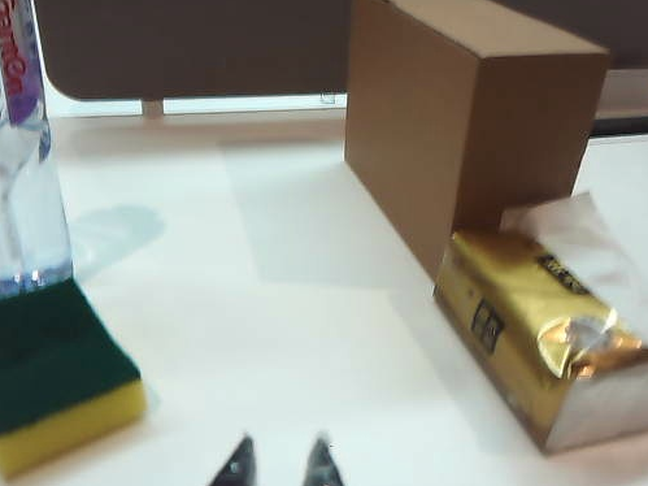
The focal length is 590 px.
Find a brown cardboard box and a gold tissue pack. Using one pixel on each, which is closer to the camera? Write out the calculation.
Brown cardboard box: at (473, 96), depth ≈ 34.7 cm
Gold tissue pack: at (582, 382), depth ≈ 28.7 cm
Depths: 28.7 < 34.7
Closer: gold tissue pack
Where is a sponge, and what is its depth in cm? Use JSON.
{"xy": [53, 382], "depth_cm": 29.0}
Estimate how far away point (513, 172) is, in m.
0.39
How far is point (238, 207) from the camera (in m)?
0.51
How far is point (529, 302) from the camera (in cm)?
32.8
